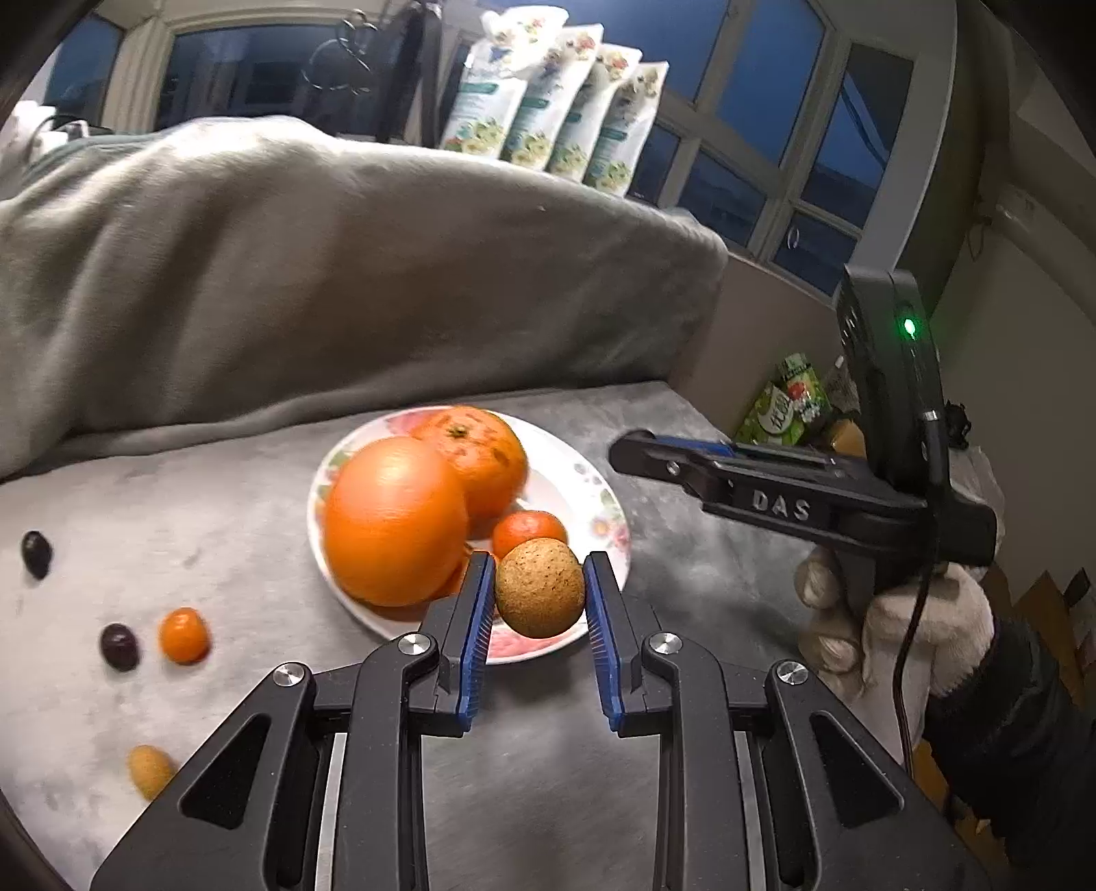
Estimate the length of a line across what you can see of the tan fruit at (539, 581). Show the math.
True size ~ 2.9 cm
Edge pixels: (536, 538), (543, 638)
Size in pixels = sqrt((543 - 536)**2 + (638 - 538)**2) = 100 px
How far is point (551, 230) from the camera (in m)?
0.294
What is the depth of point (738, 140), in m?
1.147
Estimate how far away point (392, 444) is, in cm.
17.4
